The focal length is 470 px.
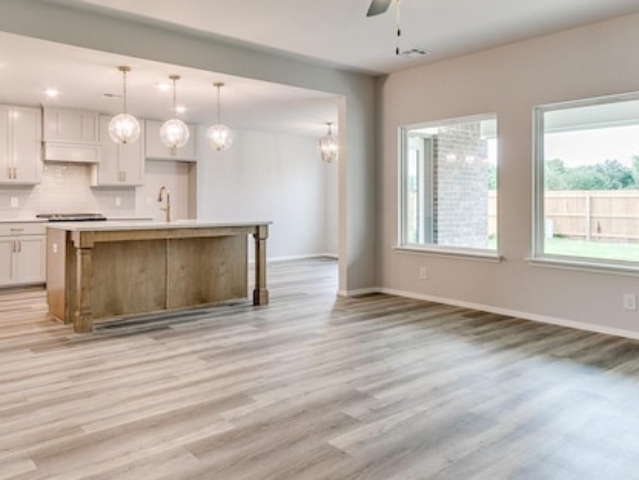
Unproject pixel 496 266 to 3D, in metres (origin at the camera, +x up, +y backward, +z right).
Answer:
(-0.26, -5.24, 1.86)

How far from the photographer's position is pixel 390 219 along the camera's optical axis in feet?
20.3

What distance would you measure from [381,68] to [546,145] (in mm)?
2087

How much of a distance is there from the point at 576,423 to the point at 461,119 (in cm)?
355

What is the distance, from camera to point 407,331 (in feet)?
14.6

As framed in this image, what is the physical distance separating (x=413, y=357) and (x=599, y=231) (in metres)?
2.29

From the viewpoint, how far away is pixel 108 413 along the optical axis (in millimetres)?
2678

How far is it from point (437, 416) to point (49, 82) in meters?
5.08

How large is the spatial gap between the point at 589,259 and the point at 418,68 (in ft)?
9.24

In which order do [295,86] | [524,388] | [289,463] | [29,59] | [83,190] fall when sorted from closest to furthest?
[289,463]
[524,388]
[29,59]
[295,86]
[83,190]

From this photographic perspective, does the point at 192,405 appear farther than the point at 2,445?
Yes

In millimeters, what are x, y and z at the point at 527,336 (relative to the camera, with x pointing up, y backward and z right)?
(-812, -4409, 1802)

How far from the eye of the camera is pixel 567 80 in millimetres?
4555

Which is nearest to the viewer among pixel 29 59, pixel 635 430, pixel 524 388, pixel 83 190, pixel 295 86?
pixel 635 430

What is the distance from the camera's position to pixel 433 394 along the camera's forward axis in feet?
10.1

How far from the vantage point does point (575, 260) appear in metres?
4.71

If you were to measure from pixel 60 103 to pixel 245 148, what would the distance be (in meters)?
3.56

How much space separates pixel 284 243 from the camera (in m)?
9.80

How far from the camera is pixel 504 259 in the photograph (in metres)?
5.16

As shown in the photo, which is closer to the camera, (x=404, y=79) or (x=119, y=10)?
(x=119, y=10)

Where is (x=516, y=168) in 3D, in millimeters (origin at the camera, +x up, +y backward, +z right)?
(762, -5012, 2024)

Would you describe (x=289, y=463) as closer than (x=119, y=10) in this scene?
Yes

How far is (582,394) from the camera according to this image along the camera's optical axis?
10.3ft
